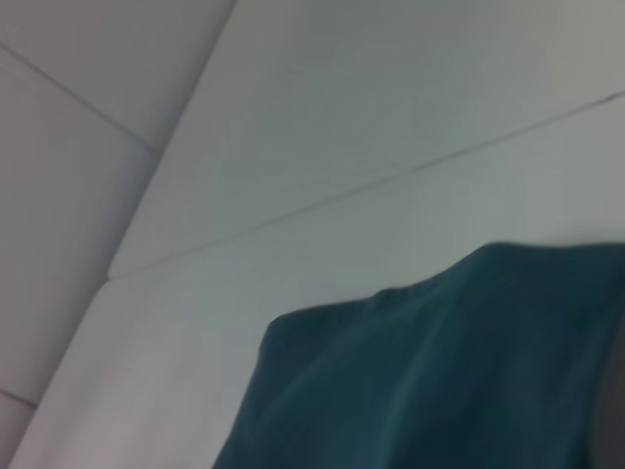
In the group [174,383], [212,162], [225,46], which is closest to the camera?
[174,383]

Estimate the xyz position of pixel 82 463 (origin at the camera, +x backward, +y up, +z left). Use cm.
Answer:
(-70.0, -21.7, 21.7)

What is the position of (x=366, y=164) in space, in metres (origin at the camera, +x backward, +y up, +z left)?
(-0.577, 0.056, -0.043)

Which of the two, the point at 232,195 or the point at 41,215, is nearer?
the point at 232,195

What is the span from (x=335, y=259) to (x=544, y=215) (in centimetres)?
18.2

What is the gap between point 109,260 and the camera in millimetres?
1008

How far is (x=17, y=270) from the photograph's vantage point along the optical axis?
3.073 feet

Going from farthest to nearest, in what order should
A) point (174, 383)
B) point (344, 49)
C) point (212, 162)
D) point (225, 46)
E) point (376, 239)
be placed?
point (225, 46), point (212, 162), point (344, 49), point (174, 383), point (376, 239)

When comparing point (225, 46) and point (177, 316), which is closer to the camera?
point (177, 316)

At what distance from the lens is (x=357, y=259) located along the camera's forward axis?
0.514 m

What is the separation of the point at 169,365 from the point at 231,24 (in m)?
0.650

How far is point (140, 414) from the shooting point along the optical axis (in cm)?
65.3

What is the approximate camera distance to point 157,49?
1094 millimetres

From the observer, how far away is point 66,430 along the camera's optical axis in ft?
2.546

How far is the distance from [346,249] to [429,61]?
177mm

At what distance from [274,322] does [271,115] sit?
0.333 meters

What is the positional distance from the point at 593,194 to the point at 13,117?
79.7 cm

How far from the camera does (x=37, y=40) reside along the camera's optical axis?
3.236 feet

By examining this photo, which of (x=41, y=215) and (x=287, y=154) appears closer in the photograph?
(x=287, y=154)

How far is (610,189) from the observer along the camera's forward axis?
14.50 inches

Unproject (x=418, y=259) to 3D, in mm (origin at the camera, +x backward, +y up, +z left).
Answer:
(-460, -16, -68)

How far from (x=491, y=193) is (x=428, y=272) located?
0.062 m

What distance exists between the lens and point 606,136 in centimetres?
39.0
